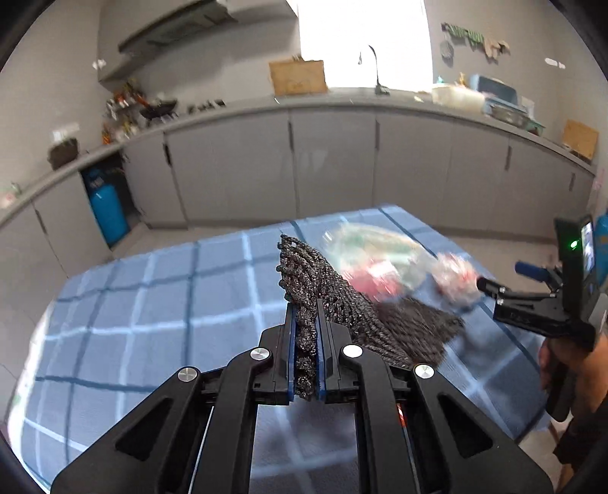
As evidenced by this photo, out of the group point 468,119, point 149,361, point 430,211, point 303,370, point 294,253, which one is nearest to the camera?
point 303,370

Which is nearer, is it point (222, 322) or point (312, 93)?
point (222, 322)

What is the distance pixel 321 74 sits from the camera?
1.170 m

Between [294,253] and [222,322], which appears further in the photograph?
[222,322]

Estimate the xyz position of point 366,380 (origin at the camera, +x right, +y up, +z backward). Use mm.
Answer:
(20, -39, -61)

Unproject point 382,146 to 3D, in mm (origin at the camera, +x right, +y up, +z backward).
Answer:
(402, 512, -1036)

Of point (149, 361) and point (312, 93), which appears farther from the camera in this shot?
point (312, 93)

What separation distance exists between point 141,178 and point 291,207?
1.118 metres

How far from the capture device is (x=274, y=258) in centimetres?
40.3

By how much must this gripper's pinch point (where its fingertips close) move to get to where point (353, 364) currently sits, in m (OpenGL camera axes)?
(0.018, -0.003, 0.061)

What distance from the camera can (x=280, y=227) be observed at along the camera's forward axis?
48.1cm

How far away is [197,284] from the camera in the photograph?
1.186ft

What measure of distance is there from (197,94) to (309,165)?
1239 mm

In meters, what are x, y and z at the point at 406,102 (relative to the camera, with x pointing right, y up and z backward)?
(0.495, 0.692, -0.867)

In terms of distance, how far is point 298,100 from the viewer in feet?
3.169

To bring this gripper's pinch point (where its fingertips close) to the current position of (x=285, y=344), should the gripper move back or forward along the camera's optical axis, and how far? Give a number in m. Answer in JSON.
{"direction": "back", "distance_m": 0.047}

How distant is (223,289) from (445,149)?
1208 mm

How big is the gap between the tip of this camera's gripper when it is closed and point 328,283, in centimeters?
2.8

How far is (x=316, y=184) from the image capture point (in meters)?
1.219

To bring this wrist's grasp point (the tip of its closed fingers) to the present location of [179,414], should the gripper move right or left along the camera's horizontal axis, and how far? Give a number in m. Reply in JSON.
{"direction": "left", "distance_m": 0.032}

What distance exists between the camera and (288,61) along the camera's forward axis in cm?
111.3

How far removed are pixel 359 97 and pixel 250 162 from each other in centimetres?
66.5

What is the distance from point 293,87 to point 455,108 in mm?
986

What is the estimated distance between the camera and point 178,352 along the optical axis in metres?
0.256

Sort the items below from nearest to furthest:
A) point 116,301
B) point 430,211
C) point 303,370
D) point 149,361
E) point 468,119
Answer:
point 303,370 < point 149,361 < point 116,301 < point 468,119 < point 430,211

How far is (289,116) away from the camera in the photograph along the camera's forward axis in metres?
1.026

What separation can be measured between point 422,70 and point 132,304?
1.954 m
